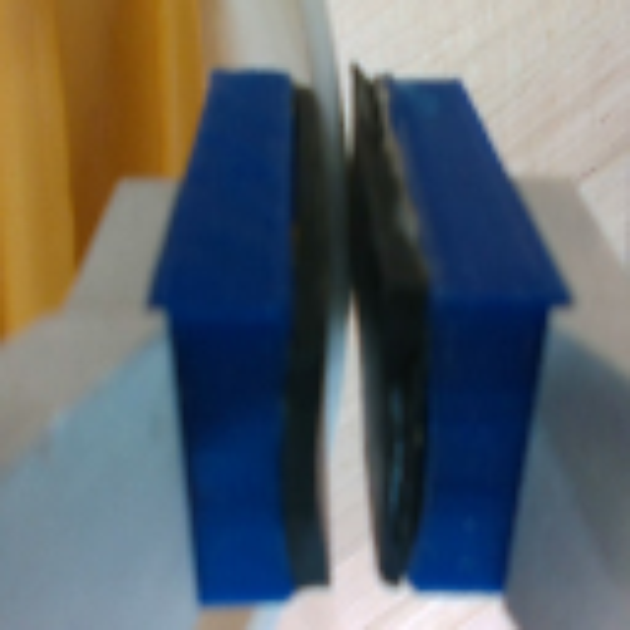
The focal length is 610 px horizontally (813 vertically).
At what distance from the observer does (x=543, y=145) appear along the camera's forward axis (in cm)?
19.3

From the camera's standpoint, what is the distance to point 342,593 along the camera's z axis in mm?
249

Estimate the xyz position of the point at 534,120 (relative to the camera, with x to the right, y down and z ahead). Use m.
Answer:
(0.067, -0.044, 0.188)

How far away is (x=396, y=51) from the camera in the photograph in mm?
167

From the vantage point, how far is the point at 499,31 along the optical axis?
0.577 ft

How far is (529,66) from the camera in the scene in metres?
0.18

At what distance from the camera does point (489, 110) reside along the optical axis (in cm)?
18.3

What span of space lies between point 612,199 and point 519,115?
0.152ft

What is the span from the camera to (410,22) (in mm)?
166

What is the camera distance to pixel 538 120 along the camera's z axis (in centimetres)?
18.8

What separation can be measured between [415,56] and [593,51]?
5.8 cm

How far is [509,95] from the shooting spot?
0.601 ft

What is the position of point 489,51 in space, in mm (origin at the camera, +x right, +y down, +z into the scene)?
(50, -56, 176)

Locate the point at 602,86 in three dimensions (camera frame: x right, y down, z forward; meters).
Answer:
(0.089, -0.053, 0.190)
